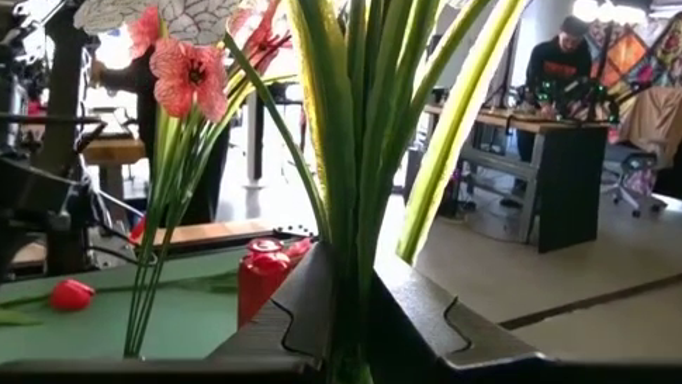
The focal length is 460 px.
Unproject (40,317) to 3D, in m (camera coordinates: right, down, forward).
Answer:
(-0.356, 0.148, 0.514)

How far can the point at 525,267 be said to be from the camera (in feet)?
10.01

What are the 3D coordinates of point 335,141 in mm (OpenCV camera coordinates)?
(-1, -10, 91)

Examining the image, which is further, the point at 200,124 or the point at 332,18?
the point at 200,124

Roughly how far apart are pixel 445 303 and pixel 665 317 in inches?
121.49

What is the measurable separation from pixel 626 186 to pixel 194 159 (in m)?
4.38

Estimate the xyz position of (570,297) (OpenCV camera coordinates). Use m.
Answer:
(1.310, 0.603, 2.684)

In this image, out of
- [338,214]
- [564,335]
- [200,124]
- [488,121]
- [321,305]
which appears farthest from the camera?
[488,121]

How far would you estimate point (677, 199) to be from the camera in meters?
3.68

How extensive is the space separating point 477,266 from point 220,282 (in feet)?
8.60

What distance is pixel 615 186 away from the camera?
3.94 meters

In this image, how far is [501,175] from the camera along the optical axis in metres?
3.57

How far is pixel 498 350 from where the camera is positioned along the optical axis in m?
0.06

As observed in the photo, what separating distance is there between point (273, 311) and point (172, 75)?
148 mm

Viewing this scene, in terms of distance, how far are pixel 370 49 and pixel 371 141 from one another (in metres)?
0.02

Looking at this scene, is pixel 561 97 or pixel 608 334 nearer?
pixel 608 334

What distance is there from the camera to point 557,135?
10.254 ft

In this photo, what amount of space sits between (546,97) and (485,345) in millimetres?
3971

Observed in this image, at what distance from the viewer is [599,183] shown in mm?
3442

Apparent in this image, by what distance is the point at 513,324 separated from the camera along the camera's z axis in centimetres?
235.9

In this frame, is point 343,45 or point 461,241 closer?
point 343,45

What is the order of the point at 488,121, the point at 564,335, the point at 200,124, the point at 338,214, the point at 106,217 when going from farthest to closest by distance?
1. the point at 488,121
2. the point at 564,335
3. the point at 106,217
4. the point at 200,124
5. the point at 338,214

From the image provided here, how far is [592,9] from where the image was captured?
377.0cm
